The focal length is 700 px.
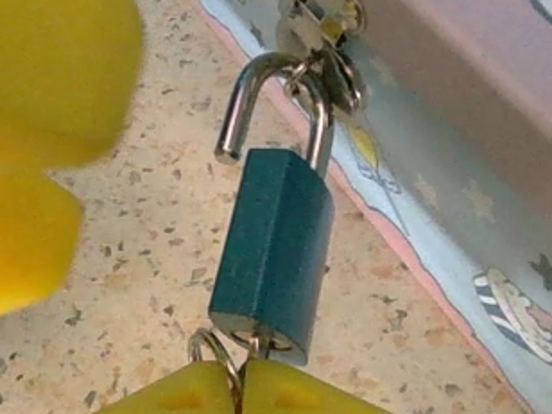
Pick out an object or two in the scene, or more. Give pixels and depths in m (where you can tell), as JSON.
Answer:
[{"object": "padlock", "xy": [273, 251], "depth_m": 0.093}, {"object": "key", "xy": [224, 355]}]

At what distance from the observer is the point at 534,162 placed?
3.17 inches

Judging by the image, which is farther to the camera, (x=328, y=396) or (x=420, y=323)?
(x=420, y=323)

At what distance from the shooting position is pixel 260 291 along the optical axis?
0.298 ft

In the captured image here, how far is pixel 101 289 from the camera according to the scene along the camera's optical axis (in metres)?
0.150

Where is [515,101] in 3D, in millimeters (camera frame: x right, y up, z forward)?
(26, 12, 78)

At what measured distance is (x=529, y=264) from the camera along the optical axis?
0.101 meters

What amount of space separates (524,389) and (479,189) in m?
0.050

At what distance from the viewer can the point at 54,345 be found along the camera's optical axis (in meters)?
0.145

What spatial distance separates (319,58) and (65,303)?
3.05 inches

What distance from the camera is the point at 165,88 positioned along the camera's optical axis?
0.570 feet

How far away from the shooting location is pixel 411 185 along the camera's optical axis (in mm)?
121

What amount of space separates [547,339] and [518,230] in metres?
0.023

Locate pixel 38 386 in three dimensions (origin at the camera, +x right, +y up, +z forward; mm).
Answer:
(-48, -36, 142)

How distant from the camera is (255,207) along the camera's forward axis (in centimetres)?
9.7

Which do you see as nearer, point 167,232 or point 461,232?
point 461,232

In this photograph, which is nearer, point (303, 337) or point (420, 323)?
point (303, 337)
